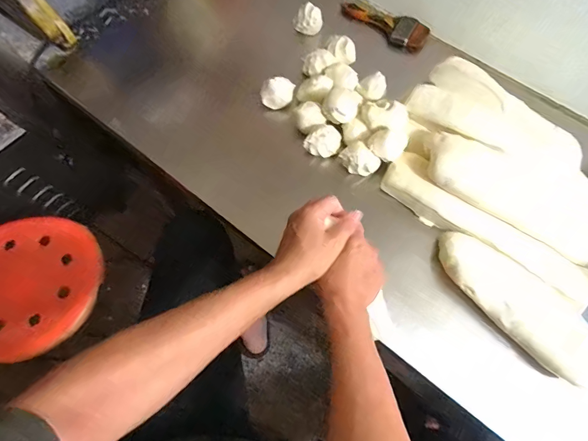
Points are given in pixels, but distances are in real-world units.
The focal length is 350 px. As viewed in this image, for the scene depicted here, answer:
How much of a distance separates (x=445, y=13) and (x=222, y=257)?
0.84m

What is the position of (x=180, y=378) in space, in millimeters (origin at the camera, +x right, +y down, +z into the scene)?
(-117, 163, 369)

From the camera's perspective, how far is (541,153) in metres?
0.60

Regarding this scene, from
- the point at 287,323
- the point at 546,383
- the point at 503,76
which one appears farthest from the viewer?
the point at 287,323

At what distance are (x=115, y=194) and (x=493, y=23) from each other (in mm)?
1132

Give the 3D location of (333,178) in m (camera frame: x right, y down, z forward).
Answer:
(0.073, -0.077, 0.653)

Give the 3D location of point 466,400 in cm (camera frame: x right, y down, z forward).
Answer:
(36.9, 38.6, 74.3)

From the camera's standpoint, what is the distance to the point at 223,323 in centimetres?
38.8

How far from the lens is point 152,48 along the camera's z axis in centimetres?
83.0

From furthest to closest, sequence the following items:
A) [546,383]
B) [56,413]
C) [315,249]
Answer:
1. [546,383]
2. [315,249]
3. [56,413]

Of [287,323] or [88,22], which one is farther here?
[287,323]

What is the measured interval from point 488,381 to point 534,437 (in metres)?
0.13

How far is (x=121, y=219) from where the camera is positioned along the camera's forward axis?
1.10 meters

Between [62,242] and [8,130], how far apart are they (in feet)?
0.92

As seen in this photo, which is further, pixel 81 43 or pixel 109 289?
pixel 109 289

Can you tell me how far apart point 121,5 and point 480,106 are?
81.0 cm

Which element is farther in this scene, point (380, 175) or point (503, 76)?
point (503, 76)

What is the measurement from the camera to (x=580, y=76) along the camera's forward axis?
0.85 metres

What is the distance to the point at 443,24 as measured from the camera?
0.94m

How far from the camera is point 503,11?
0.88 metres

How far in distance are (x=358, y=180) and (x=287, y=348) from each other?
2.061 feet

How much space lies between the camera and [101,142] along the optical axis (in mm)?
954

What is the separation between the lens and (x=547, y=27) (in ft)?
2.79
